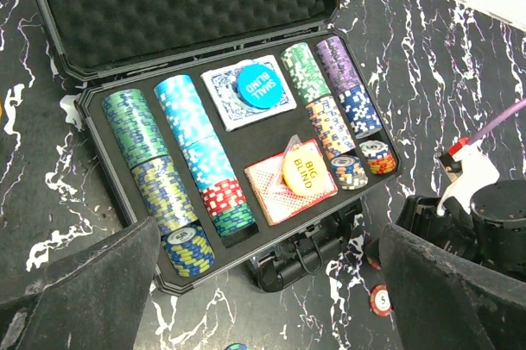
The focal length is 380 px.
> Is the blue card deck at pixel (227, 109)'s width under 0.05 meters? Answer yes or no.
no
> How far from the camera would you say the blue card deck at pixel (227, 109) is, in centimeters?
roughly 38.5 centimeters
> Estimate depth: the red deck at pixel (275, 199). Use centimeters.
roughly 38.5 centimeters
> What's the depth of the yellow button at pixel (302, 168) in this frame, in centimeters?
roughly 38.8 centimeters
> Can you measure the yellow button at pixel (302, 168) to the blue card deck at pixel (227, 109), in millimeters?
roughly 98 millimeters
